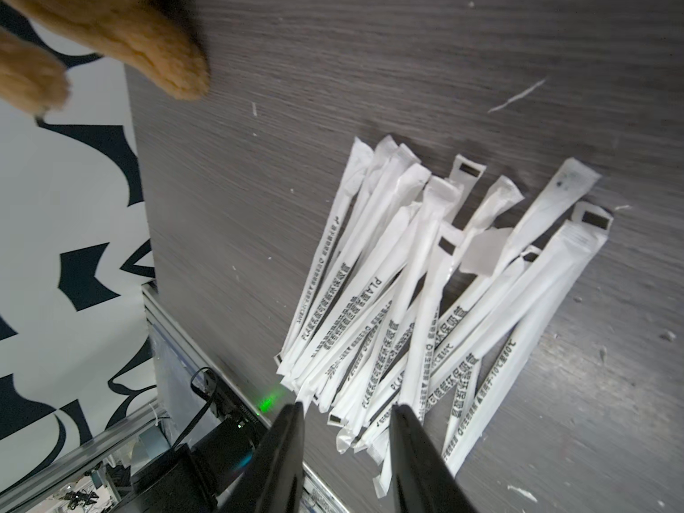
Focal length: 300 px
In the gripper's forward direction, the gap from the tips to the brown teddy bear measures 0.18 m.
Aligning the claw with the brown teddy bear in the tool frame takes 0.17 m to the left and 0.13 m up.
